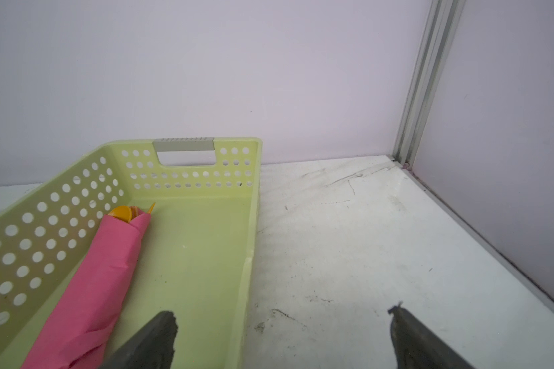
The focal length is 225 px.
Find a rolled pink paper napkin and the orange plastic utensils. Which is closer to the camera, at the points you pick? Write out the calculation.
Rolled pink paper napkin: pixel (95, 276), depth ≈ 19.8 cm
Orange plastic utensils: pixel (125, 213), depth ≈ 27.2 cm
Comparison: 19.8 < 27.2
Closer to the camera: rolled pink paper napkin
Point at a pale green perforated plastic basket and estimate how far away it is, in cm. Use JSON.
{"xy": [50, 221], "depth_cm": 21.9}
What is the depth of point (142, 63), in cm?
33.9
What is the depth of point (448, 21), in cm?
33.1
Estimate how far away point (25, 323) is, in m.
0.19
